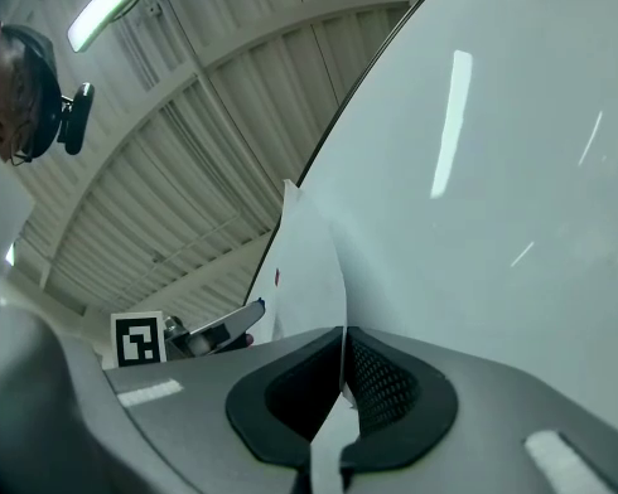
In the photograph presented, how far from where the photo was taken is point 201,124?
114.2 centimetres

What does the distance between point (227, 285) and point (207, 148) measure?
1791mm

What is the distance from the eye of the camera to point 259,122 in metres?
1.214

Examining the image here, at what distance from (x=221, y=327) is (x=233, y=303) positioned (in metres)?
2.966

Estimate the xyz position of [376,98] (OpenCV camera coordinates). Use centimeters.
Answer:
(6.7, -16.0, 16.2)

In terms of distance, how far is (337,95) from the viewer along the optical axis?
43.80 inches

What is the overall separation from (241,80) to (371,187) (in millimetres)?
1428

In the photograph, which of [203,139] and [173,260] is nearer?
[203,139]

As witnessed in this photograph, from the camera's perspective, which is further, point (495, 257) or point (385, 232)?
point (385, 232)

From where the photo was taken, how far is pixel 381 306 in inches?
4.79

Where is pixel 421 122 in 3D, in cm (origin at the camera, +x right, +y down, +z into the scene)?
(8.0, -9.3, 10.8)

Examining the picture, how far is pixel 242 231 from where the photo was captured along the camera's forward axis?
1911 millimetres

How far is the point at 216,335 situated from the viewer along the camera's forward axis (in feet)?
0.694

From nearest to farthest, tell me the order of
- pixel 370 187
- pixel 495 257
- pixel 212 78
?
1. pixel 495 257
2. pixel 370 187
3. pixel 212 78

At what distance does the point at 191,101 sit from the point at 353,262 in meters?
1.567

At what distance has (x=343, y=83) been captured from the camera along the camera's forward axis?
41.37 inches

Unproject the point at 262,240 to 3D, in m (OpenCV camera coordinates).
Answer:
(-0.476, -0.069, 1.978)

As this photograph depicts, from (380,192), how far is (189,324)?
4074 mm

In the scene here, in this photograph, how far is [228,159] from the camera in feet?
4.484

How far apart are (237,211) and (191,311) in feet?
7.271

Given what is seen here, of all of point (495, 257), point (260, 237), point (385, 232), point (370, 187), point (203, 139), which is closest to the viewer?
point (495, 257)

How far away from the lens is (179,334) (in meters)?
0.192

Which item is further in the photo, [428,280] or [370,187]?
[370,187]
